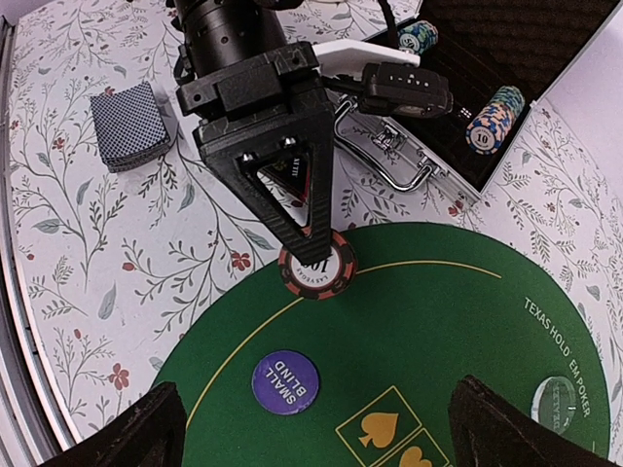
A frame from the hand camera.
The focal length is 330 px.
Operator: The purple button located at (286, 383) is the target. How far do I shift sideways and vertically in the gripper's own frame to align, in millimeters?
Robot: left 19 millimeters, down 100 millimeters
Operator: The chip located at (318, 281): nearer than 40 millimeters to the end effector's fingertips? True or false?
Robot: false
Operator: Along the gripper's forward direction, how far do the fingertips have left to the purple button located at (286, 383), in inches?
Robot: 3.4 inches
